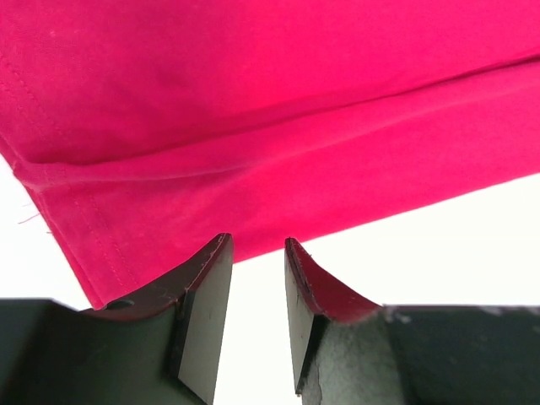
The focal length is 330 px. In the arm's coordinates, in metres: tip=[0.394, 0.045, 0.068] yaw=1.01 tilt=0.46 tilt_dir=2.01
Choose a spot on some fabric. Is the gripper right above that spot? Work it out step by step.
Fabric: pixel (165, 124)
Going straight down, the gripper lands at: (237, 192)
Offset right in the picture ≈ -0.035 m
Offset up in the picture ≈ 0.042 m
Picture right, in the arm's axes = (cos(yaw), sin(yaw)) = (cos(1.01), sin(1.01)) = (0.532, 0.847)
Picture up, in the arm's axes = (-sin(yaw), cos(yaw)) = (-0.847, 0.532)
Move = offset right × picture right + offset up × picture up = -0.035 × (0.532, 0.847) + 0.042 × (-0.847, 0.532) = (-0.054, -0.007) m
New position = tip + move = (0.394, 0.045) + (-0.054, -0.007) = (0.340, 0.038) m
Length of the move = √((-0.054)² + (-0.007)²) = 0.054 m
Lined up (within 0.02 m)? 0.054 ≥ 0.02, so no
